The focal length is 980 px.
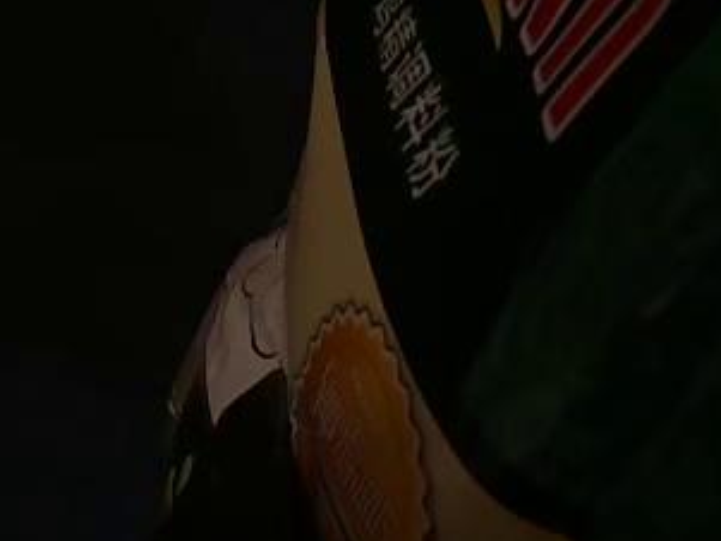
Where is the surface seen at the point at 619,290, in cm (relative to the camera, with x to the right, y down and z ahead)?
(1.8, 0.1, 6.8)

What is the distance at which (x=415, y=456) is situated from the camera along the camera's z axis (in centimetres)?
7.1

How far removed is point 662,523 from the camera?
0.070m

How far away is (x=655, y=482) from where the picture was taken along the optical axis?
0.069 m

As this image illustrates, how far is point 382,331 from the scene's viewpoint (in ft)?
0.241

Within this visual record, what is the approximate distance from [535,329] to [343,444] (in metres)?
0.017

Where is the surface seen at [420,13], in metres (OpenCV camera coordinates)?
(0.005, -0.021, 0.081)

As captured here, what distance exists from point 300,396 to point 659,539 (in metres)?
0.031

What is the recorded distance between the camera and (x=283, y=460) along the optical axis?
0.269ft

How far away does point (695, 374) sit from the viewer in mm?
66

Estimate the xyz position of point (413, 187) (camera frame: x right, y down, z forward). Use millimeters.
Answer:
(4, -6, 76)

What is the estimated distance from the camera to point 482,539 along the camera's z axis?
7.1cm

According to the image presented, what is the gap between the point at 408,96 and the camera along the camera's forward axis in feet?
0.260

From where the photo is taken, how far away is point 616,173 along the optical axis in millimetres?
68
